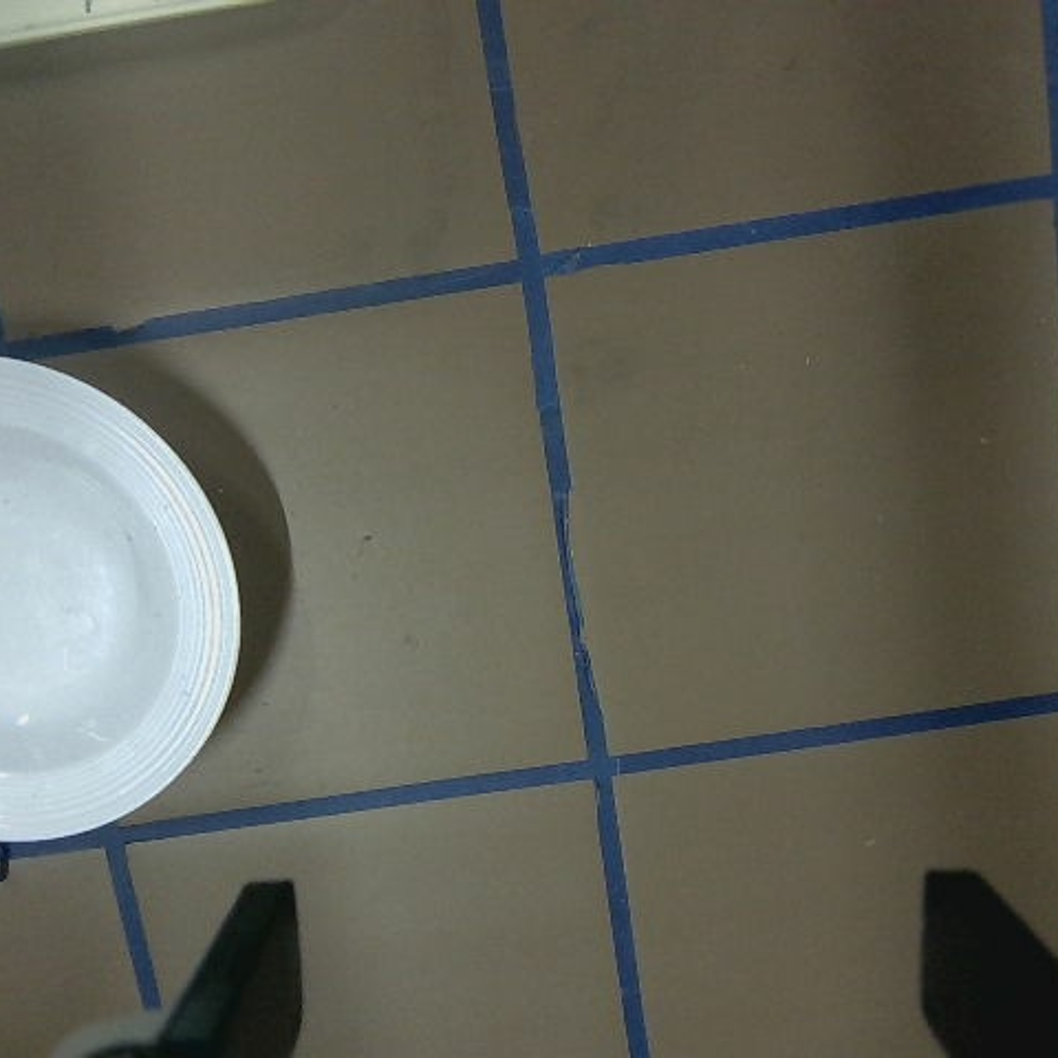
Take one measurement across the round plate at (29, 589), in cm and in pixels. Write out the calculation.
Actual size ~ 21.9 cm
Edges: (28, 364), (28, 838)
Apparent size = 838 - 364 = 474 px
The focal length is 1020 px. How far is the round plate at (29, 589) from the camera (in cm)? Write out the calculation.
Depth = focal length * actual size / apparent size = 1020 * 21.9 / 474 = 47.1 cm
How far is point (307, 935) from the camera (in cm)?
51.7
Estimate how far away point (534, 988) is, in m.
0.523
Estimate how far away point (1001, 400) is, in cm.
46.9
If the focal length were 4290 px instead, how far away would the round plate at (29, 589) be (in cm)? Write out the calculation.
Depth = focal length * actual size / apparent size = 4290 * 21.9 / 474 = 198.2 cm
